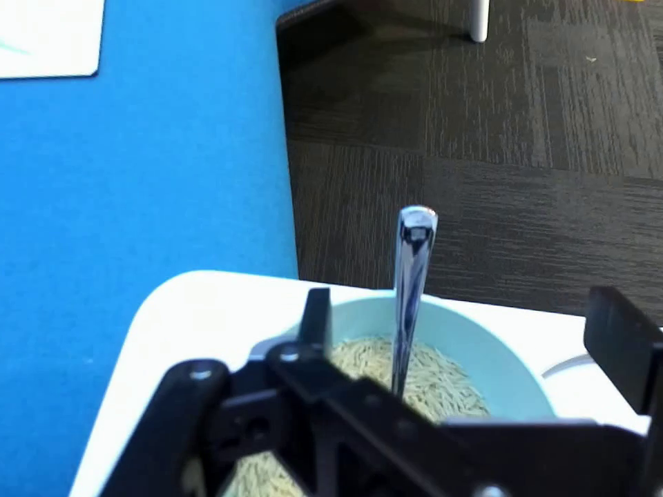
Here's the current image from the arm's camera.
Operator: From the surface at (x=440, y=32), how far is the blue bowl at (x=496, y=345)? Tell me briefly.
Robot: 123.3cm
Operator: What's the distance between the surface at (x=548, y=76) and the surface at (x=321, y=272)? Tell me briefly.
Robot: Straight line: 76.8cm.
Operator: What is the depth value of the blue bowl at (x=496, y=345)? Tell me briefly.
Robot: Maybe 21.0cm.
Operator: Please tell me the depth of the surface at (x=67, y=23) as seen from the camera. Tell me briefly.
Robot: 61.3cm.
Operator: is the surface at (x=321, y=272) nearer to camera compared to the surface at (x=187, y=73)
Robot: no
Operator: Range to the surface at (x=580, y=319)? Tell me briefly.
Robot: Approximately 29.3cm.
